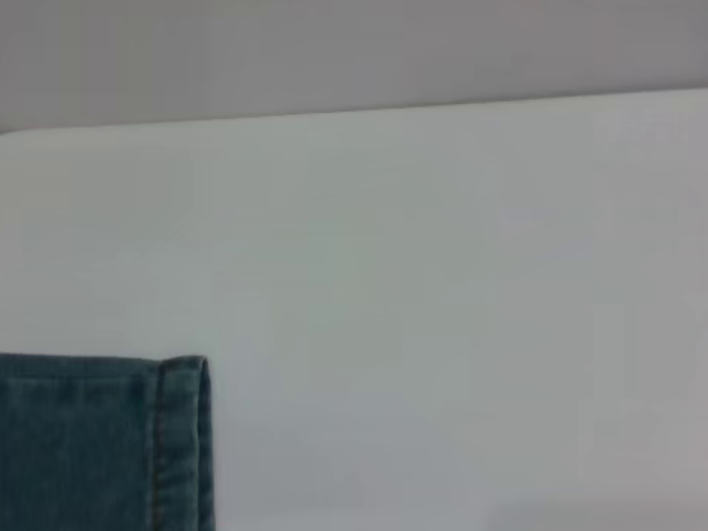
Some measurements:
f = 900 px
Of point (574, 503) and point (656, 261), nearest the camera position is point (574, 503).
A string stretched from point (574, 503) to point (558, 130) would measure 207 millimeters.
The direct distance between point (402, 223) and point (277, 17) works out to 112 millimeters.
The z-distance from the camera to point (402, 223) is 423 millimeters.
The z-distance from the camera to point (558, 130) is 468 millimeters.
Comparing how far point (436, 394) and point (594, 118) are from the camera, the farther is point (594, 118).
